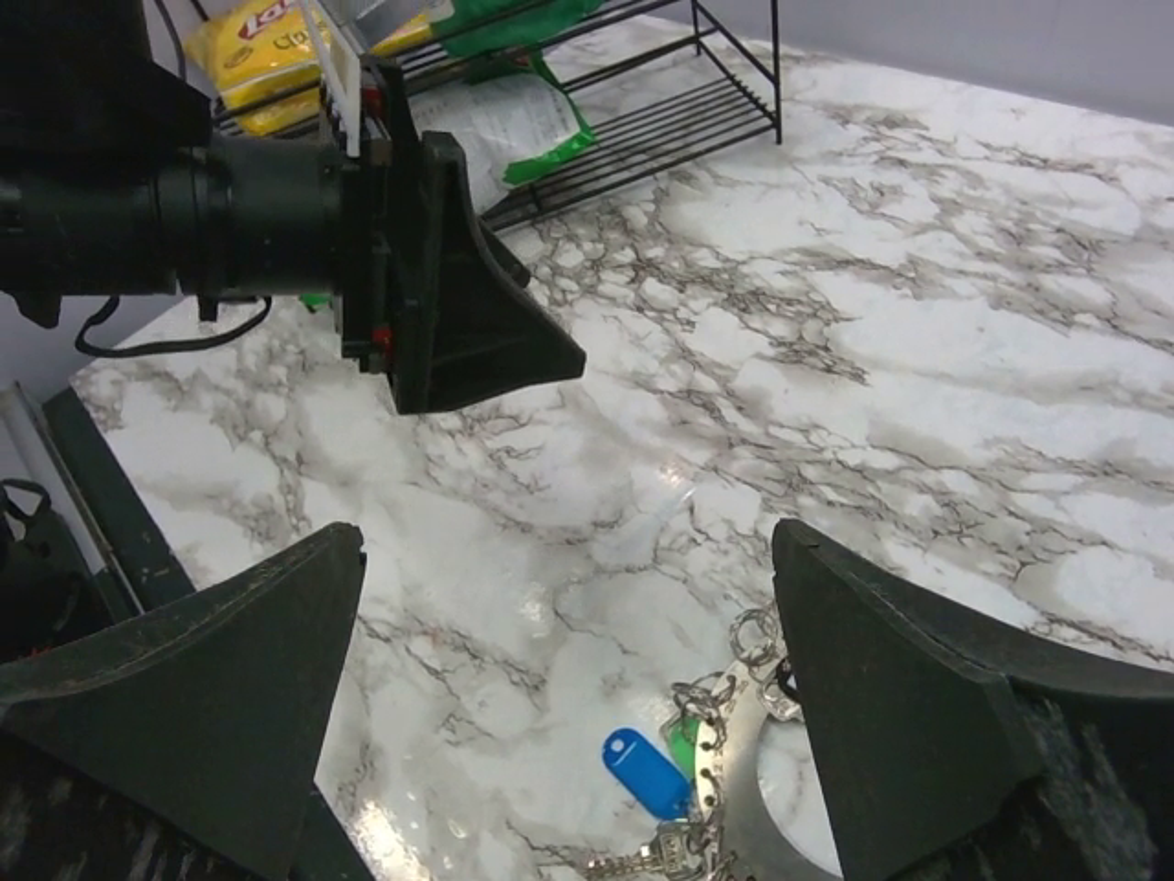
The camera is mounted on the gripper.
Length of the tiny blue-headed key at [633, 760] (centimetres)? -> 4.8 cm
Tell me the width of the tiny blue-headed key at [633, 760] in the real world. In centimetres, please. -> 2.2 cm
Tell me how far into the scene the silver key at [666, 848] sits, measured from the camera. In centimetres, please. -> 31.3 cm
